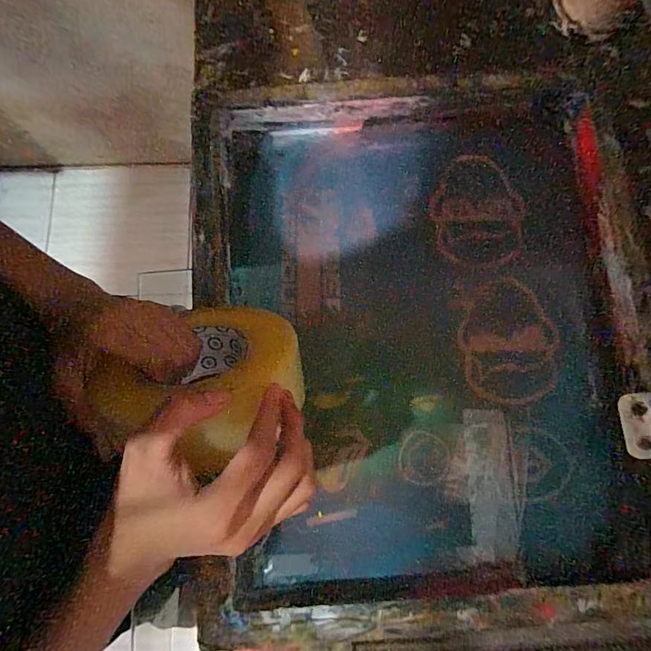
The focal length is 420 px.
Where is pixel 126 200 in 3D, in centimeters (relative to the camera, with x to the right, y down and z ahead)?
(-55.4, -34.3, 121.3)

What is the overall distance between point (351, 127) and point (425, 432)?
0.35 meters

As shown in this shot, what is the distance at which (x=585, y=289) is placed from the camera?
42.9cm

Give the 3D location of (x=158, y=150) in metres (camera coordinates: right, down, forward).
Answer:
(-0.442, -0.460, 1.163)

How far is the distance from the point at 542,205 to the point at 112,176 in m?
1.15

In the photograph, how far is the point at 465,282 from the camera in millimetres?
458

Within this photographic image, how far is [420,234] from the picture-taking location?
1.552 feet

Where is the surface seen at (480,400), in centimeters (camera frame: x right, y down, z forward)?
(16.2, 7.9, 42.4)

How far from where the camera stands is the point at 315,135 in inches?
19.72

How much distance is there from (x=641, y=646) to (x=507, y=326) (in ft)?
1.03

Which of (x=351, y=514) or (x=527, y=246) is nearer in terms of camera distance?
(x=351, y=514)

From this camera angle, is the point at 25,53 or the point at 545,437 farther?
the point at 25,53

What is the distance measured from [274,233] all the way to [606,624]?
0.49 metres

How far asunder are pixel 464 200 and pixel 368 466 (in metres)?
0.31

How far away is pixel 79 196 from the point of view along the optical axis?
47.46 inches

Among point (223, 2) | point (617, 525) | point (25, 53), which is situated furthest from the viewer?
point (25, 53)

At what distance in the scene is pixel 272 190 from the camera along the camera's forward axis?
0.49 metres

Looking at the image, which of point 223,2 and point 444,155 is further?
point 223,2

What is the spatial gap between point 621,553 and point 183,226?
1182 mm

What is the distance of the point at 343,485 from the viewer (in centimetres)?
41.0

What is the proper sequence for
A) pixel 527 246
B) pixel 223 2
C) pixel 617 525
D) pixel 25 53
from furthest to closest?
pixel 25 53 > pixel 223 2 > pixel 527 246 > pixel 617 525

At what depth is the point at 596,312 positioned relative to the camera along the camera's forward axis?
0.42 metres

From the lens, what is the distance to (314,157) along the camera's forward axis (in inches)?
19.52
